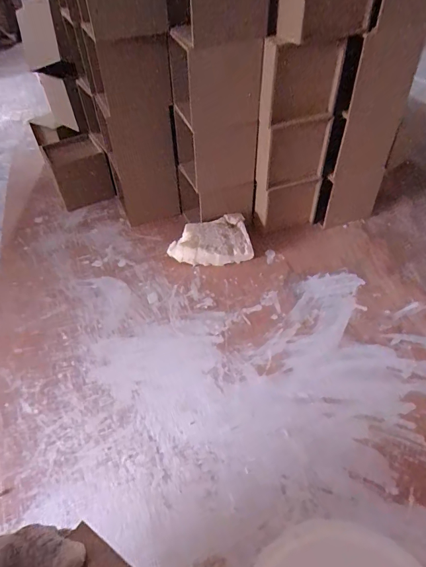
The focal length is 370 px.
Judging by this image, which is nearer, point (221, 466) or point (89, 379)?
point (221, 466)

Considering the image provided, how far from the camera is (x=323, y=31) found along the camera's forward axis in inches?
18.74

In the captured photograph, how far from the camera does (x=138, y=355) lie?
1.775 feet

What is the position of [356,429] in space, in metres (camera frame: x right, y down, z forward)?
(0.177, 0.181, 0.456)

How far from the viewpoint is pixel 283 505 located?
1.312 feet

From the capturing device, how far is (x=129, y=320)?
1.930ft

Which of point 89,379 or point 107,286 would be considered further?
point 107,286

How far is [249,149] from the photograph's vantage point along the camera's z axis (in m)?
0.723

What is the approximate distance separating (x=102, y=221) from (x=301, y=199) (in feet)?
1.350

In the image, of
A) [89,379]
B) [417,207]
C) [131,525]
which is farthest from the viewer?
[417,207]

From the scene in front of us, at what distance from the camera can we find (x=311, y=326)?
0.567 m

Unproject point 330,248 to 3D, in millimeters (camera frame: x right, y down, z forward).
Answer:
(217, -64, 685)

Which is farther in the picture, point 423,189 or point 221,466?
point 423,189

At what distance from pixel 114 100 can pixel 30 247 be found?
33.2 centimetres

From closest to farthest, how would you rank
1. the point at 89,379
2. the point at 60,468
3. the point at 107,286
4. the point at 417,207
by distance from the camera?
1. the point at 60,468
2. the point at 89,379
3. the point at 107,286
4. the point at 417,207

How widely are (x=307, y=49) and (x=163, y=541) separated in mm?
608

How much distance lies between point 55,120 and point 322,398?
95.0 centimetres

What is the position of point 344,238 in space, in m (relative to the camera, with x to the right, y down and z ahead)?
(0.248, -0.084, 0.699)

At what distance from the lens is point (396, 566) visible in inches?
12.27

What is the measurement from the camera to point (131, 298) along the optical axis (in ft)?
2.041

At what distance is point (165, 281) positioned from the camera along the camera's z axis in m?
0.647

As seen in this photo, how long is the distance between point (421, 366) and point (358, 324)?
0.327ft

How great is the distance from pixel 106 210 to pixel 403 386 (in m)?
0.643
